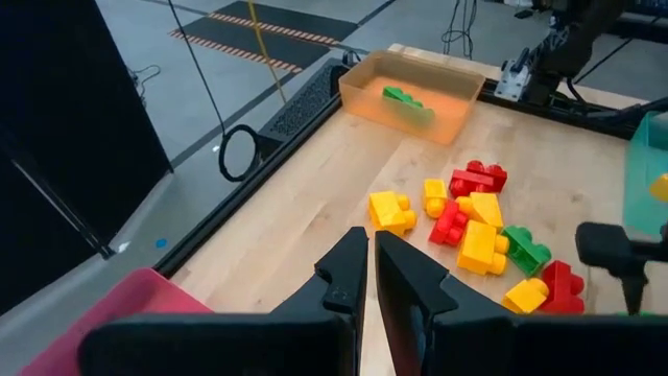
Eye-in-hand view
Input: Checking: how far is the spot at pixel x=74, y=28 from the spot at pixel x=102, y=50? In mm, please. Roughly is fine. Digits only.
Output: 119
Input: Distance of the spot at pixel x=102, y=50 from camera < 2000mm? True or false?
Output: True
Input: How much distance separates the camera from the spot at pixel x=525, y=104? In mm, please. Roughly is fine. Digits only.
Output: 707
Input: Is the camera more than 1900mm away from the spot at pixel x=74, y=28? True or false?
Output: False
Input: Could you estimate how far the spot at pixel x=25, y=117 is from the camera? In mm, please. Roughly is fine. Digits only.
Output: 1073
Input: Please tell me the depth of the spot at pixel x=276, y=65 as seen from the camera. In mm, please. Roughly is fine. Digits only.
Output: 2647
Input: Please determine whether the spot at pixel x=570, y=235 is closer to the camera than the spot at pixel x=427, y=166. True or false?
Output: True
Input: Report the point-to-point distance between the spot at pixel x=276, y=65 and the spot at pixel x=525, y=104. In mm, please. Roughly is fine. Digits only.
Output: 2276
